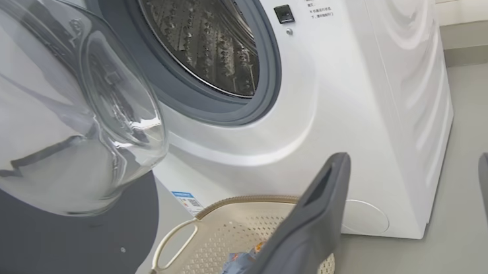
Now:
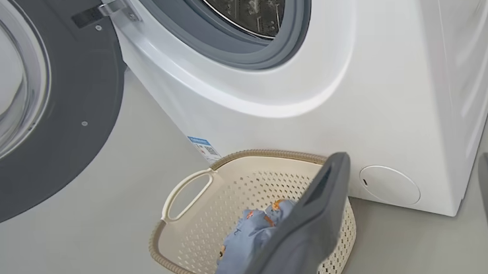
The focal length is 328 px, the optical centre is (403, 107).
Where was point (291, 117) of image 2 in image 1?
[269, 164]
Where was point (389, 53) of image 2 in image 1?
[347, 105]
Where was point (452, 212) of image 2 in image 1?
[419, 235]
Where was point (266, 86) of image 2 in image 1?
[245, 139]
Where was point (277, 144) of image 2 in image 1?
[257, 190]
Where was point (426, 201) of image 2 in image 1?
[394, 228]
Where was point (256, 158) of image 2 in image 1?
[238, 205]
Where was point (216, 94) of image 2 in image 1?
[199, 149]
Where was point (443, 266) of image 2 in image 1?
out of view
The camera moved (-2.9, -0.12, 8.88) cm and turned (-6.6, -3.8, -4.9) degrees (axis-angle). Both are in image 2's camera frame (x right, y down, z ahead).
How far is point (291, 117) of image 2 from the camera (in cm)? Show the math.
In image 1: (269, 164)
Lens distortion: small
Corrected for the turn = (269, 164) rotated by (6.6, 3.8, 4.9) degrees = (292, 115)
Disparity in y = 115 - 117 = -2 px, too small to triangulate
Depth by eye ≈ 49.9 cm
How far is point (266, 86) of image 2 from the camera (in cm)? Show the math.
In image 1: (245, 139)
Lens distortion: small
Corrected for the turn = (245, 139) rotated by (6.6, 3.8, 4.9) degrees = (271, 89)
Disparity in x = 271 - 266 = 5 px, too small to triangulate
Depth by eye ≈ 50.0 cm
